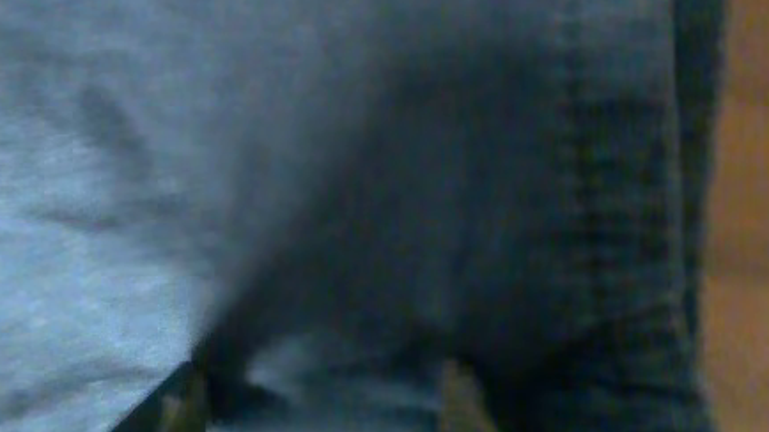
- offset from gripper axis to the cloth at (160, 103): 29 mm to the left and 44 mm up.
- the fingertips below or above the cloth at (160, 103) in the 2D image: Below.
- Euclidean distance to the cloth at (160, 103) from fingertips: 59 mm.
